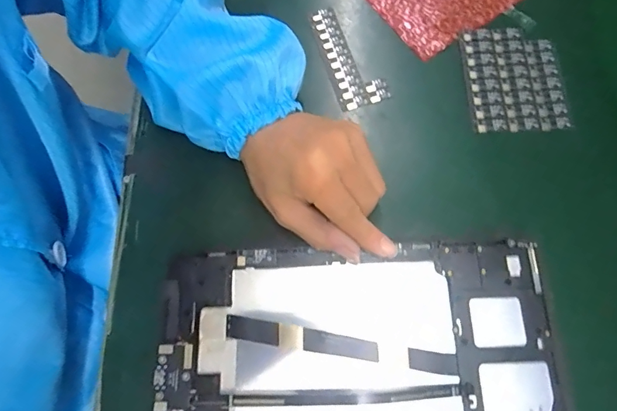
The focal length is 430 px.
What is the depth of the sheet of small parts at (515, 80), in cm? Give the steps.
Edge pixels: (465, 80), (562, 80)
Real size: about 7.9 cm
Size in pixels = 562 - 465 = 97 px
Depth = focal length * real size / size in pixels = 430 * 7.9 / 97 = 35.0 cm
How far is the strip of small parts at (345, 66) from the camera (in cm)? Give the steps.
Edge pixels: (329, 8), (366, 105)
Real size: about 8.7 cm
Size in pixels = sqrt((366 - 329)^2 + (105 - 8)^2) = 104 px
Depth = focal length * real size / size in pixels = 430 * 8.7 / 104 = 36.0 cm
